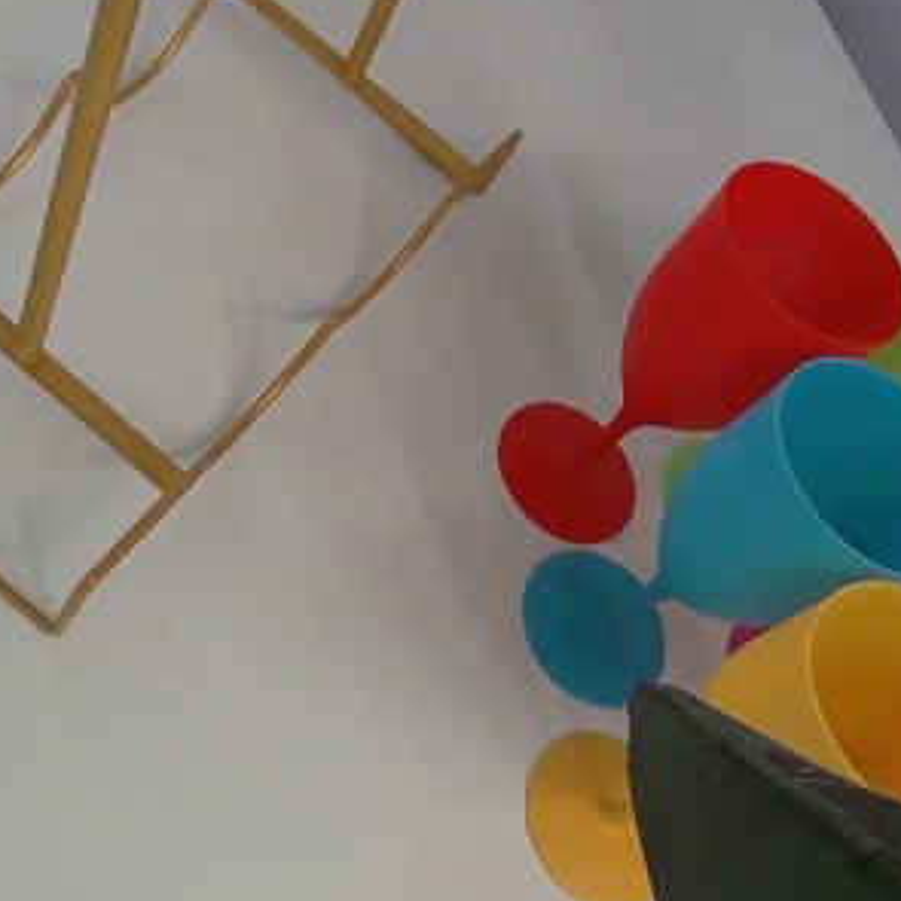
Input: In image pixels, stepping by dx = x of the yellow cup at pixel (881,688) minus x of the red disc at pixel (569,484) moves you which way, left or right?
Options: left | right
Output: right
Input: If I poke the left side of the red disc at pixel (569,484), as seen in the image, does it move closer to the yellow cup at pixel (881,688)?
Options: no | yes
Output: yes
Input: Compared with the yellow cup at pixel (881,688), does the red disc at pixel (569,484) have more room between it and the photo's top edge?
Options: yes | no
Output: no
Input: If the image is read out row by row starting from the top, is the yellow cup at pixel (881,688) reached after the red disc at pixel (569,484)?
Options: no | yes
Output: yes
